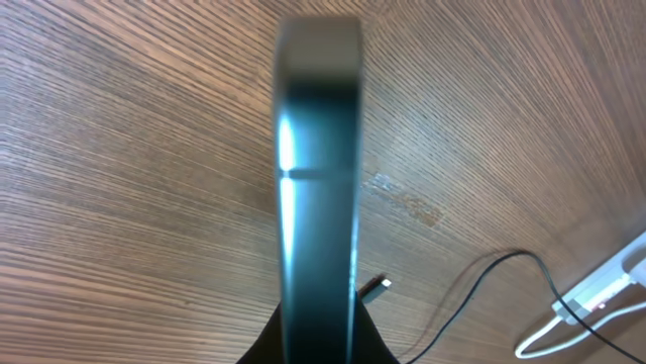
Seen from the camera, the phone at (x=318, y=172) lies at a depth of 1.8 inches.
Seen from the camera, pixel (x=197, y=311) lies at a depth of 9.4 inches.
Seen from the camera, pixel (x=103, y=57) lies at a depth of 5.4 inches.
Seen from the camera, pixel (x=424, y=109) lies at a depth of 8.2 inches.
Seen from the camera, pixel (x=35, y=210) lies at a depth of 6.4 inches.
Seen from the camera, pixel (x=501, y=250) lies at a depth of 13.2 inches.
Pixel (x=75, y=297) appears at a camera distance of 7.8 inches.
